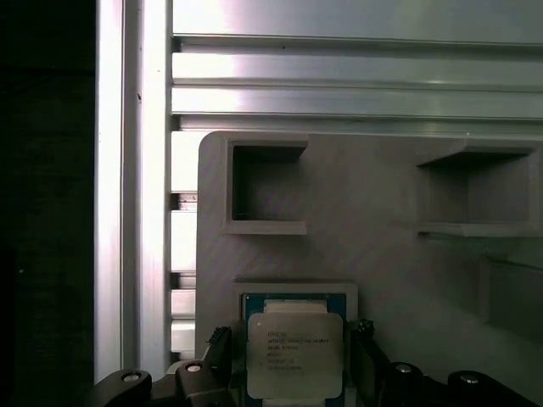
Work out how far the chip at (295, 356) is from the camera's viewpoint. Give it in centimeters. Around 14.7 cm
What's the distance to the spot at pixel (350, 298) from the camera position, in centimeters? Around 15.3 cm
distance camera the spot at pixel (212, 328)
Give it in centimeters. Around 16.3 cm
